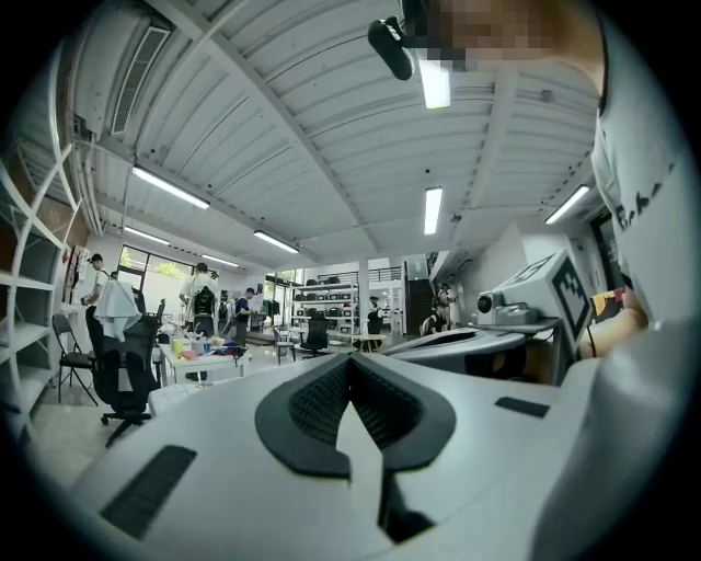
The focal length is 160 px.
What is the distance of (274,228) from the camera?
131.93 inches

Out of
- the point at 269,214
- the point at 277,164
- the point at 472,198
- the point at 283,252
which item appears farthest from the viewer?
the point at 283,252

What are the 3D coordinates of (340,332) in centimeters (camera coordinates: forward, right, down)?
(398.7, -17.5, 146.6)

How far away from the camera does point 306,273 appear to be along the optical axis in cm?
505.6

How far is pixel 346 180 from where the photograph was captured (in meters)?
2.135

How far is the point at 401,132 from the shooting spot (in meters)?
1.389

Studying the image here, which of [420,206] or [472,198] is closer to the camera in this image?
[472,198]

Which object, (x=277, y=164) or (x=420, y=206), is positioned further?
(x=420, y=206)

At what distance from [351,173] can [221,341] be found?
7.844 feet

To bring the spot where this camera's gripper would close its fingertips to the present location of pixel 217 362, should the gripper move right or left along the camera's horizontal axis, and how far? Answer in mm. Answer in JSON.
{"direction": "left", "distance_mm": 876}

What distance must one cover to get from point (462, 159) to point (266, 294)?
5.759m

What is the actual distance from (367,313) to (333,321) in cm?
90.7

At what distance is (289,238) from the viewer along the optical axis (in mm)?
3834

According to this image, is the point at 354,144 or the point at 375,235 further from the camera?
the point at 375,235

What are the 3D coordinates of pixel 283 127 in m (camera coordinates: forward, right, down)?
(1.151, -0.581, -1.334)

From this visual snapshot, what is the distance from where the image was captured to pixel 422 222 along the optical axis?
3.203m

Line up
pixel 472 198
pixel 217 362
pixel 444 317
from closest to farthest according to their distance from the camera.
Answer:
pixel 217 362, pixel 472 198, pixel 444 317

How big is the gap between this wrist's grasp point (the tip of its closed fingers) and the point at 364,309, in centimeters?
421.9

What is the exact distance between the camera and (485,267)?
12.874 feet

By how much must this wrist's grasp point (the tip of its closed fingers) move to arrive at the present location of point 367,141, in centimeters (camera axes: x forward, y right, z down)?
(143.4, 22.0, -152.7)

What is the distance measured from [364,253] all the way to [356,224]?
168.2 cm

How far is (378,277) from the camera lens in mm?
5068

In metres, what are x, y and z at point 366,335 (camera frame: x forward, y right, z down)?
(2.713, 0.330, 1.060)

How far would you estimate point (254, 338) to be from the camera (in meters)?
4.856

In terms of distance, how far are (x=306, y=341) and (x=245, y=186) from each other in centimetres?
330.3

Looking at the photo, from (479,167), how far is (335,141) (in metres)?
1.898

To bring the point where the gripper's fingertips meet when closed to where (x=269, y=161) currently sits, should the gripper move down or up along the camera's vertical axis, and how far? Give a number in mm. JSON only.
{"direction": "up", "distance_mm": 1469}
